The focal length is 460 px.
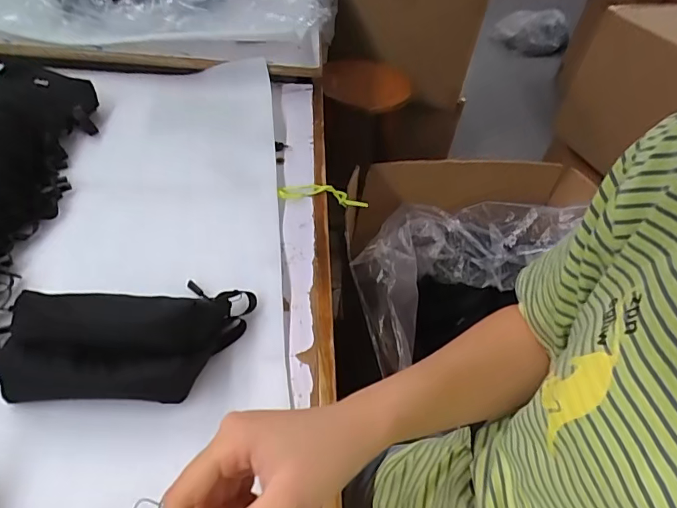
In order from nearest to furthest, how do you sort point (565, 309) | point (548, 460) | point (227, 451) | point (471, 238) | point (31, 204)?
point (227, 451), point (548, 460), point (565, 309), point (31, 204), point (471, 238)

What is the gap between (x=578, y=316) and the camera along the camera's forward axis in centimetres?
30.8

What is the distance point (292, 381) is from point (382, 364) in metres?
0.257

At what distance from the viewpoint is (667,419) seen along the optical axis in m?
0.215

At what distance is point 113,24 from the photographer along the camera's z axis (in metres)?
0.805

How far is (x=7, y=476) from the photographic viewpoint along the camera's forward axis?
1.225ft

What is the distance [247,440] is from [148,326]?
7.96 inches

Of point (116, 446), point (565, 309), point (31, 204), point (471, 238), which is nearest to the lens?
point (565, 309)

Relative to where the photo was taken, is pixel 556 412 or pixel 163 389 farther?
pixel 163 389

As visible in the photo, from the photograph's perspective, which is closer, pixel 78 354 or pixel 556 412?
pixel 556 412

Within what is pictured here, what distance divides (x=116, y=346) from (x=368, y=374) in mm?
858

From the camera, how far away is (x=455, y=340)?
39.6cm

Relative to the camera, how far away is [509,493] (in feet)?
1.030

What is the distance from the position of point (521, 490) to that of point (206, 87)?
733 millimetres

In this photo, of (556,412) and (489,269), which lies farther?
(489,269)

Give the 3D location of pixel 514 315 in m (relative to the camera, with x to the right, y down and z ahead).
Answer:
(0.154, 0.054, 0.409)

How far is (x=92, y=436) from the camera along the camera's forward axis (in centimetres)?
40.2

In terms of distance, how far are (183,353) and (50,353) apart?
11.4 cm

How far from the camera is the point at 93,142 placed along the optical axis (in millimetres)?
701

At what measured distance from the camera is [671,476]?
0.206 meters

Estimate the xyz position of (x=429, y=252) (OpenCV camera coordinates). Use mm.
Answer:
(201, -4, 1029)

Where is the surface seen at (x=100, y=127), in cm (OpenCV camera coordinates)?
(-37.4, -19.8, 72.3)

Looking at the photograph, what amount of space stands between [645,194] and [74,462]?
18.20 inches
